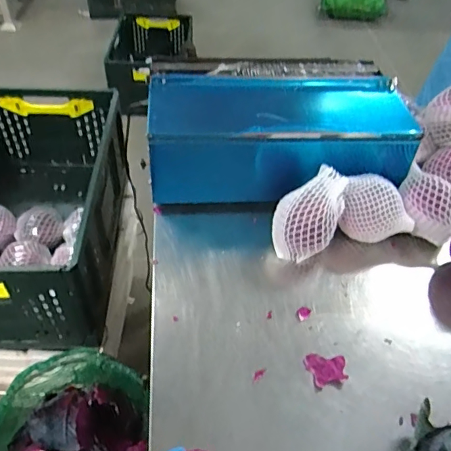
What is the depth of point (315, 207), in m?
0.78
